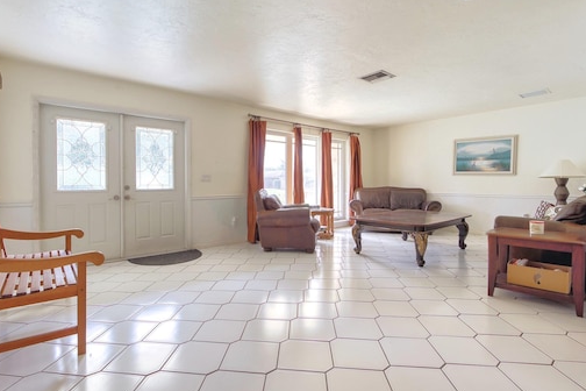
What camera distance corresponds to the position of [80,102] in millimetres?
3202

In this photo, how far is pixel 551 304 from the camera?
2657 millimetres

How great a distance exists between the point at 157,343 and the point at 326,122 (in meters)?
5.14

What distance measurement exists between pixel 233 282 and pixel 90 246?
1.94 meters

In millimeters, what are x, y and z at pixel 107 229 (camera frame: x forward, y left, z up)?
(3566, 2316, -424)

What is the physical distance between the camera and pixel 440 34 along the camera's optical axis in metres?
2.65

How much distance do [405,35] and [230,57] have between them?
5.26 ft

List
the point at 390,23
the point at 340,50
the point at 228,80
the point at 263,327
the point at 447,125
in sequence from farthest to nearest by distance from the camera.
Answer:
the point at 447,125, the point at 228,80, the point at 340,50, the point at 390,23, the point at 263,327

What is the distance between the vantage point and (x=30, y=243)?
2.97 metres

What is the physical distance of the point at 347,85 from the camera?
12.9 ft

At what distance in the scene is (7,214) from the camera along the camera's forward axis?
284 cm

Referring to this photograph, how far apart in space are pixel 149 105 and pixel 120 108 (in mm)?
366

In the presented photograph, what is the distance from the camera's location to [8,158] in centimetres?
281

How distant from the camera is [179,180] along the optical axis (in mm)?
4193

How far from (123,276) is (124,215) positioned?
961 millimetres

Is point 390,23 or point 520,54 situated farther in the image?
point 520,54

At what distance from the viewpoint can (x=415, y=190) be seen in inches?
248

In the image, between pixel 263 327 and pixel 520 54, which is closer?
pixel 263 327

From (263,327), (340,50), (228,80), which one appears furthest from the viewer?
(228,80)

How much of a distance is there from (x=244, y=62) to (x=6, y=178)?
273cm

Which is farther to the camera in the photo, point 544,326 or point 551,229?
point 551,229

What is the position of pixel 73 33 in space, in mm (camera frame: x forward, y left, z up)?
(2297, 1842, 1362)

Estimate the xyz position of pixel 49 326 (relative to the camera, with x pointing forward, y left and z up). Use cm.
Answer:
(195, 167, -89)
